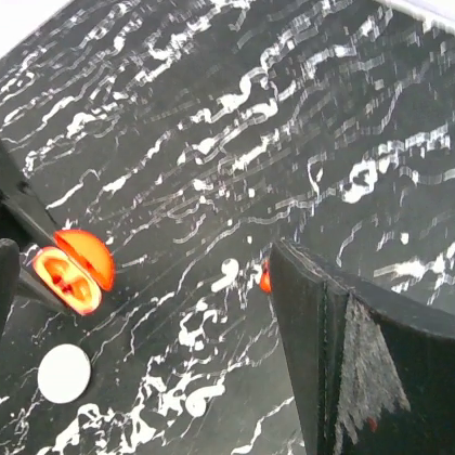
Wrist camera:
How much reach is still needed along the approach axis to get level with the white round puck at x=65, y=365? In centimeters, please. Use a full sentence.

Depth-wise, along the approach, the white round puck at x=65, y=365 lies in front of the fingers by 4.8 centimeters.

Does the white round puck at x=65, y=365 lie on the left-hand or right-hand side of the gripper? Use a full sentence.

With the gripper as reference, the white round puck at x=65, y=365 sits to the left.

